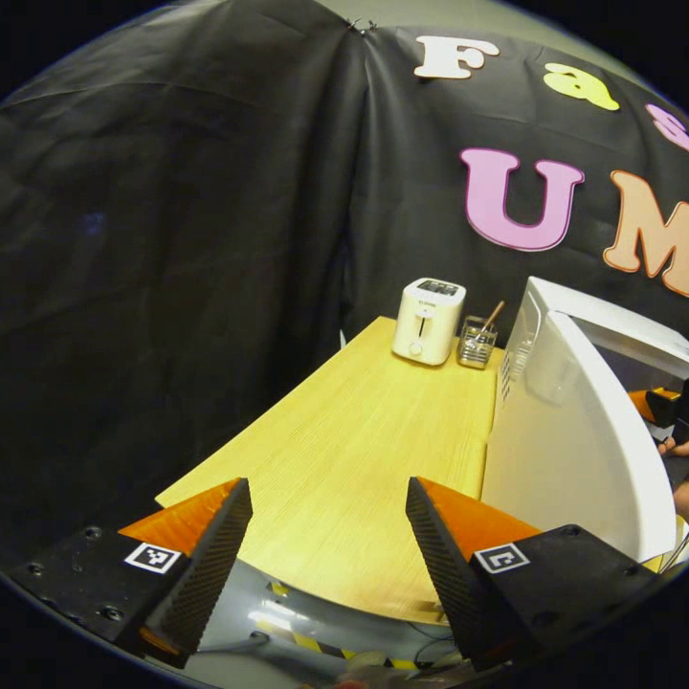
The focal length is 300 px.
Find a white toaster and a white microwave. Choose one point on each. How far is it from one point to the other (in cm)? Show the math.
White toaster: at (429, 321), depth ≈ 57.9 cm
White microwave: at (562, 450), depth ≈ 16.7 cm
Gap in the image plane ≈ 15.0 cm
Depth gap = 57.9 − 16.7 = 41.2 cm
Distance = √(gap in the image plane² + depth gap²) = √(15.0² + 41.2²) = 43.8 cm
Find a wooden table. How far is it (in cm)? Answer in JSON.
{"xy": [342, 459], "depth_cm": 36.3}
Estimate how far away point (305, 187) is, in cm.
59.4
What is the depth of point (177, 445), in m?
0.447
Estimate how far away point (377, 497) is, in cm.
31.1
